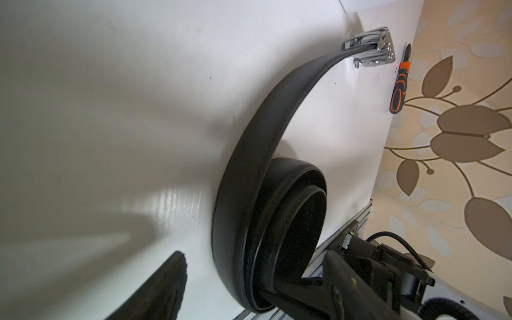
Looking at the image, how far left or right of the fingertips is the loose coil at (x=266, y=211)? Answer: Something like 0.7 cm to the right.
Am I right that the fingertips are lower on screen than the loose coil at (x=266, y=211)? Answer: Yes.
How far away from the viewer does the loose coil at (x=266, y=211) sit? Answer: It's roughly 11.8 cm from the lens.
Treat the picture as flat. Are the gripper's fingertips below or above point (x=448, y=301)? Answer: In the picture, the gripper's fingertips are above point (x=448, y=301).
